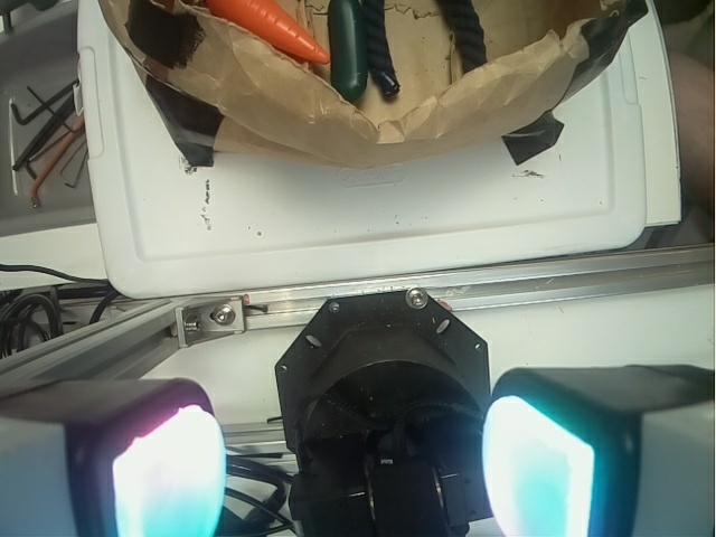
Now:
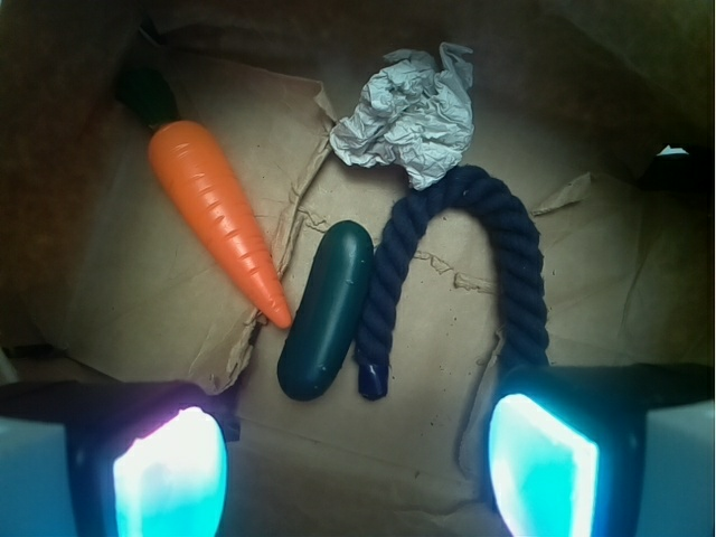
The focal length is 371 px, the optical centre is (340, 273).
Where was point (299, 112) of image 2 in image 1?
out of view
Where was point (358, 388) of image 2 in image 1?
[381, 89]
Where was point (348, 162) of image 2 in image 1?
out of view
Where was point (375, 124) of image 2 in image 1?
out of view
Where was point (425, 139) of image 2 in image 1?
out of view
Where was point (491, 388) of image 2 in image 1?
[458, 70]
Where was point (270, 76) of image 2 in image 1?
out of view
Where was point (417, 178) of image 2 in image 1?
out of view
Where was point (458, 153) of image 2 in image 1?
out of view
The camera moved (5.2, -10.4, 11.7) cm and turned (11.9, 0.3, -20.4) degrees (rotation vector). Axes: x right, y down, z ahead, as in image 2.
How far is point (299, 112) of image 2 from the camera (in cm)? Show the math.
Same point in image 1: out of view, so can't triangulate
Estimated depth ≈ 17.3 cm
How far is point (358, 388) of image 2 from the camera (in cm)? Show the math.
Same point in image 1: (381, 89)
Lens distortion: small
Without the rotation = (381, 89) rotated by (-11.9, -0.3, 20.4) degrees = (420, 199)
Shift in y = 199 - 388 = -189 px
Pixels from centre = 199 - 273 = -74 px
Depth = (focal length * move down - pixels from centre * move ahead) / shift = (371 * (-10.4) - (-74) * 11.7) / (-189) = (-3858.4 - (-865.8)) / (-189) = -2992.6 / (-189) = 15.8 cm
